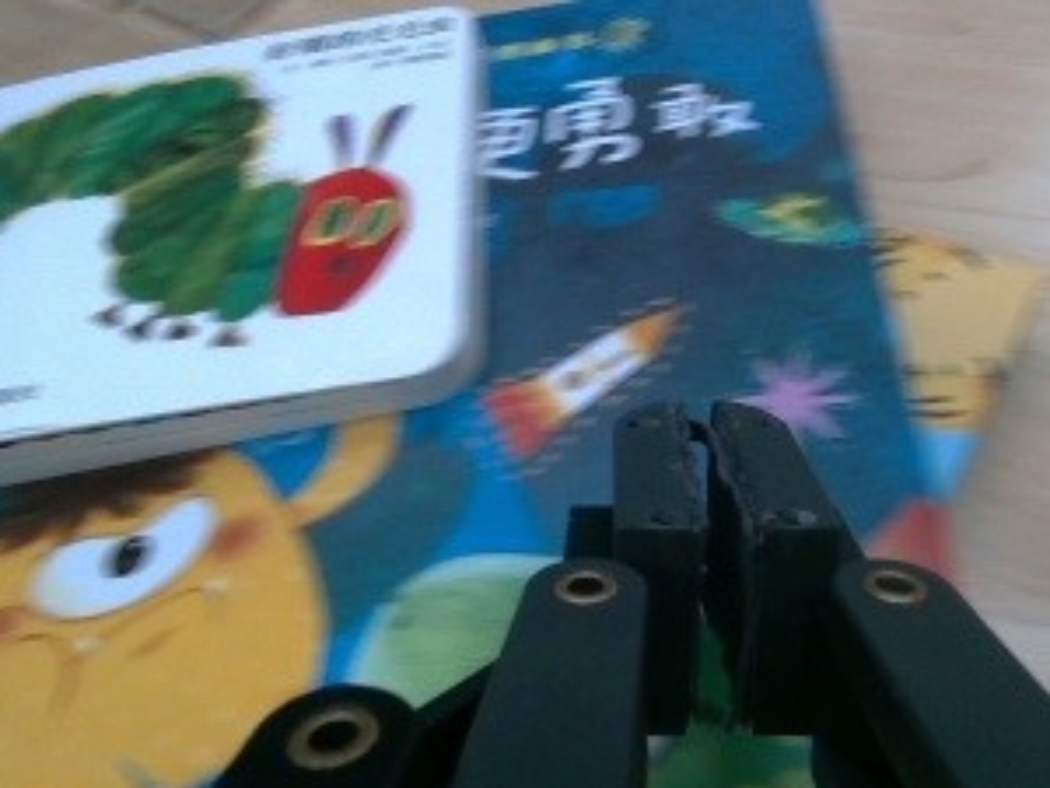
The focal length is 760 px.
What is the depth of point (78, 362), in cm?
15.4
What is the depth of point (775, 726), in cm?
7.7
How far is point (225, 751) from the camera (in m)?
0.119
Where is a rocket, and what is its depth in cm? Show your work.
Position in the image: (533, 404)
Endpoints: (501, 430), (648, 315)
Span in pixels = √((648 - 501)² + (430 - 315)²) = 187 px
Physical span ≈ 3.7 cm
Distance = focal length × physical span / span in pixels = 760 × 3.7 / 187 = 15.0 cm
